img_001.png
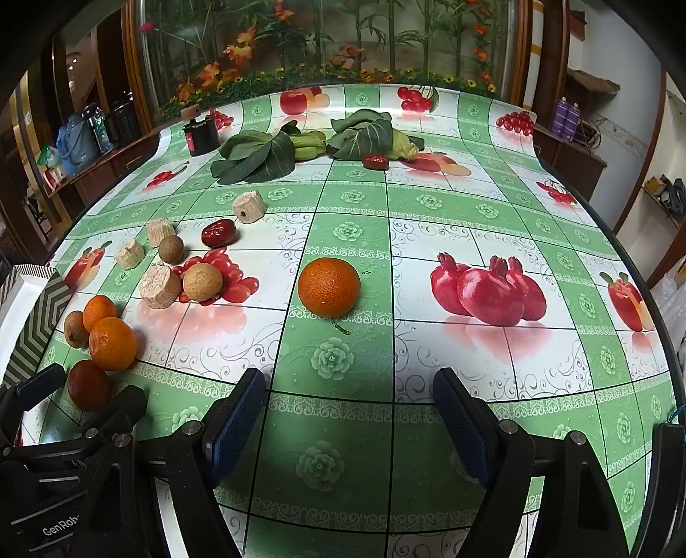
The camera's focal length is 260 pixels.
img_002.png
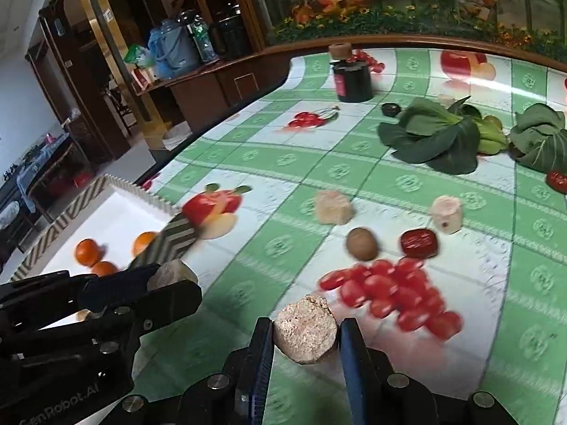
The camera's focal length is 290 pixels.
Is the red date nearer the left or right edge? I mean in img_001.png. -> left
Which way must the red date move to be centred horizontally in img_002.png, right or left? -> left
